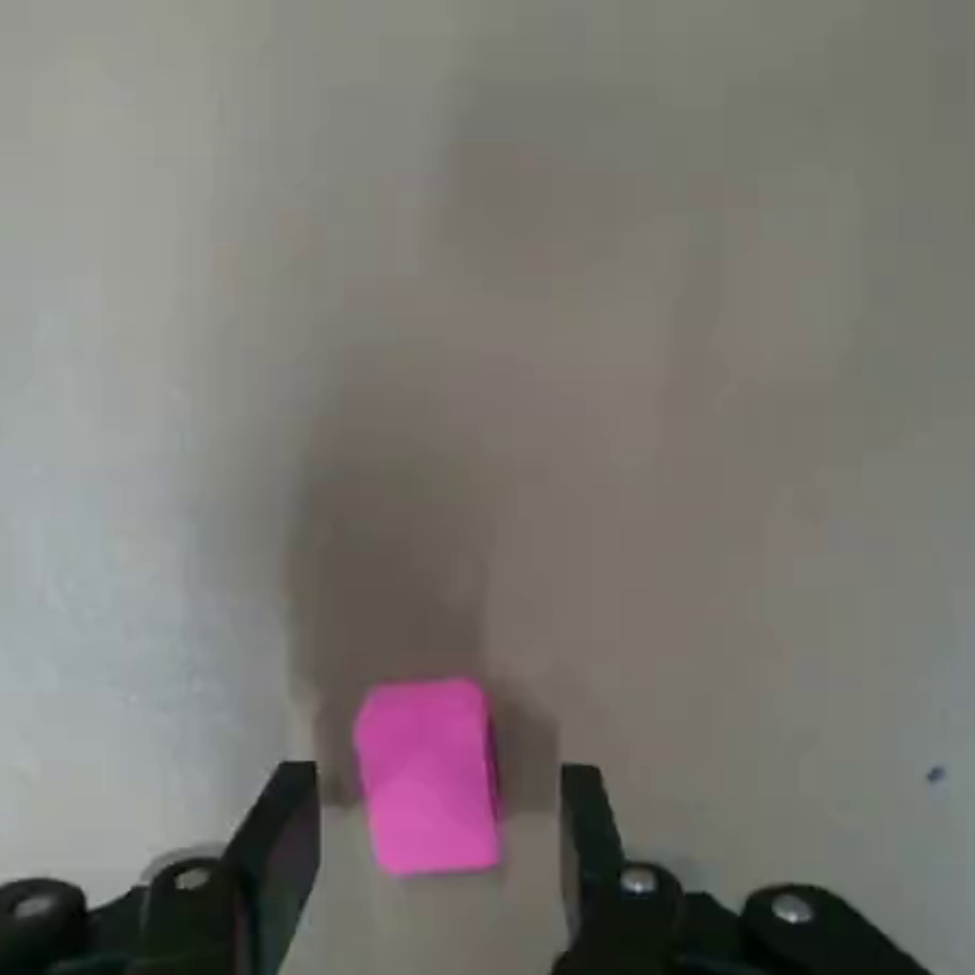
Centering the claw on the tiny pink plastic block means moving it 3 mm left and 15 mm up.
